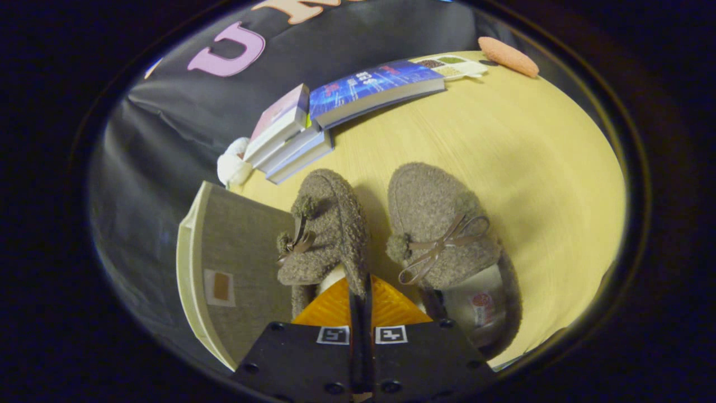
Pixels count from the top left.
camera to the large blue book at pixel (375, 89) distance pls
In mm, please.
Estimated at 258 mm.
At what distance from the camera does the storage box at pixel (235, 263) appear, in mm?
Roughly 148 mm.
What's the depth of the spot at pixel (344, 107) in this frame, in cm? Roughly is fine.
I'd say 27 cm.
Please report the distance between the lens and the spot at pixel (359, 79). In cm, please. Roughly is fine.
30 cm, roughly.
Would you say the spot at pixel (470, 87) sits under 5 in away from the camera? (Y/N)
N
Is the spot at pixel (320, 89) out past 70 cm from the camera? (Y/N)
N
